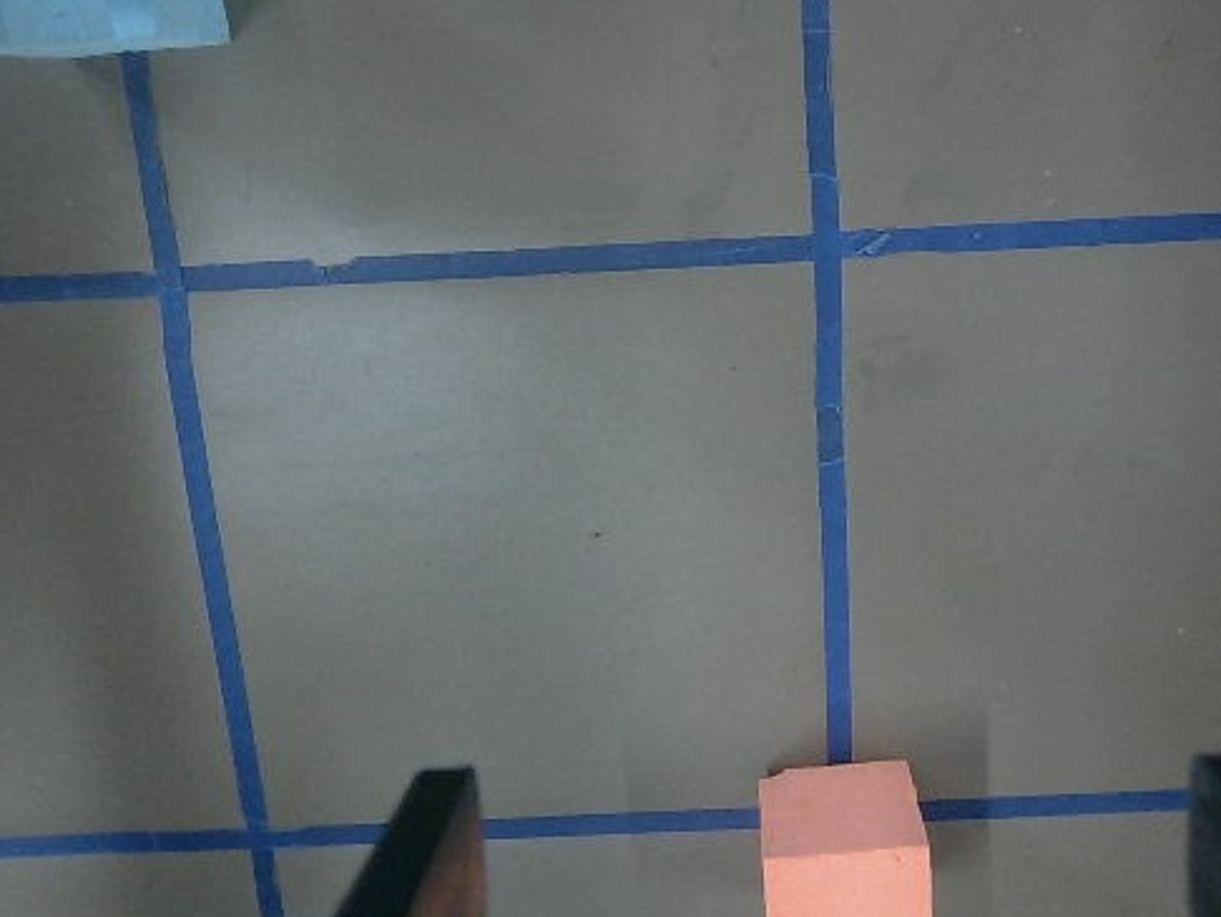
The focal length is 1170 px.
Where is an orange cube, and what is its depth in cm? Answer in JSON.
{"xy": [840, 830], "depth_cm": 44.1}
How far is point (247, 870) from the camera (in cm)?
49.8
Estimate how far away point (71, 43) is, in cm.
34.6
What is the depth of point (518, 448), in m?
0.453
